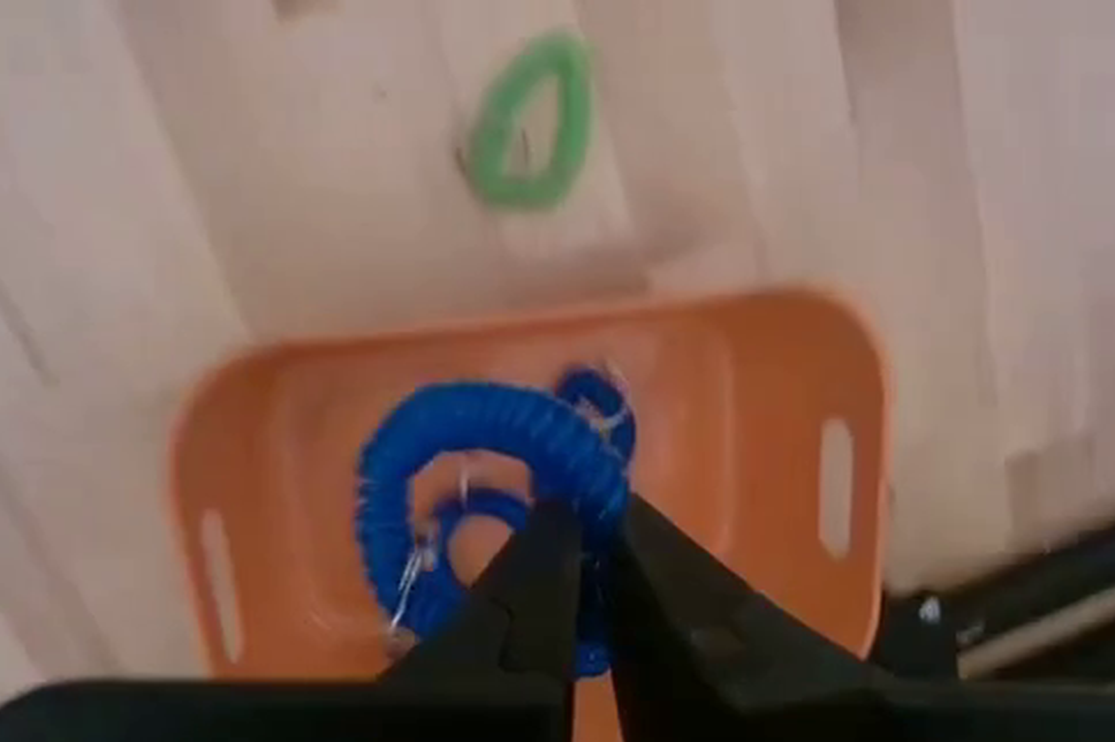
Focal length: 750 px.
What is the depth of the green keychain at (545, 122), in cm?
26.4
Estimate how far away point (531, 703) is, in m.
0.04
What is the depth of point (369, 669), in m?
0.28
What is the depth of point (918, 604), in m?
0.32
